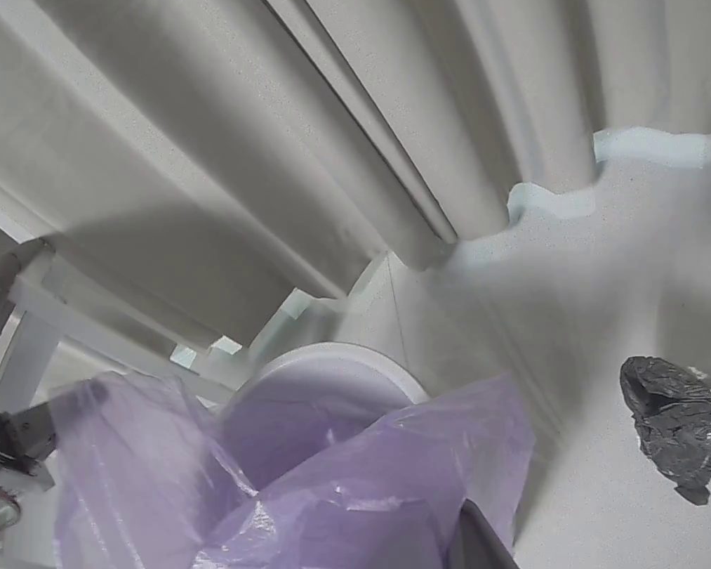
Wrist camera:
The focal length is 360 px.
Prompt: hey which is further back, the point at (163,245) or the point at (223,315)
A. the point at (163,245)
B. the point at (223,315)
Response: B. the point at (223,315)

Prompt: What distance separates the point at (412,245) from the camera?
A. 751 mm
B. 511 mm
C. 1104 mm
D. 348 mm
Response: B. 511 mm

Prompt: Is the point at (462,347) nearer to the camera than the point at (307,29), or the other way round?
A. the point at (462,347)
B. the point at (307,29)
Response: B. the point at (307,29)

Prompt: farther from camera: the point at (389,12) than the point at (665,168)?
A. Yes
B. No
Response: B. No

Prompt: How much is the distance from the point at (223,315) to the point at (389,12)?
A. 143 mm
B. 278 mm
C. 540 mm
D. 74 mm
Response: C. 540 mm

